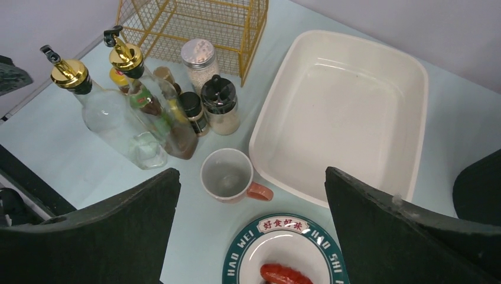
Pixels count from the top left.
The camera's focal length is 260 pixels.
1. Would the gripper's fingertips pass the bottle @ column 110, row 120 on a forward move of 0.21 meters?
Yes.
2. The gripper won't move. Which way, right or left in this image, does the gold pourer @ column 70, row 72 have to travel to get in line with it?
right
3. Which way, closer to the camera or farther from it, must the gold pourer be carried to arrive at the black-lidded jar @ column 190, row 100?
farther
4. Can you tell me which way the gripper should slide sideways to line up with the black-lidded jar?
left
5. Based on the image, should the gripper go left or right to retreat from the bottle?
right
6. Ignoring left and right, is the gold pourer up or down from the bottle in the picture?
up
